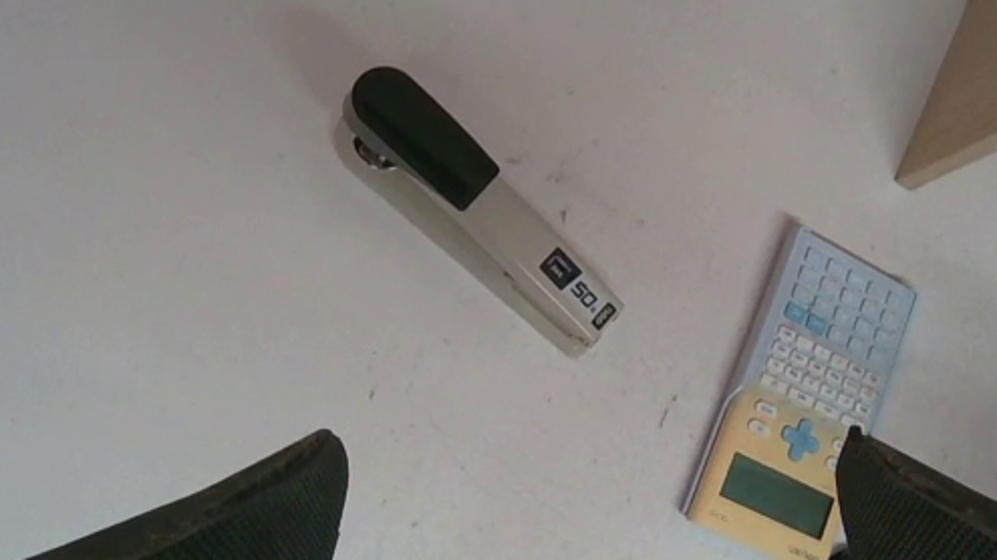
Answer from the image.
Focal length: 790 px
Input: how big is the stapler seen at [478, 210] lengthwise
Output: Approx. 0.142 m.
Input: Need depth of the stapler seen at [478, 210] from the camera.
Output: Approx. 0.326 m.
Input: Could you estimate how far the calculator seen at [800, 415] is from the camera?
Output: Approx. 0.393 m.
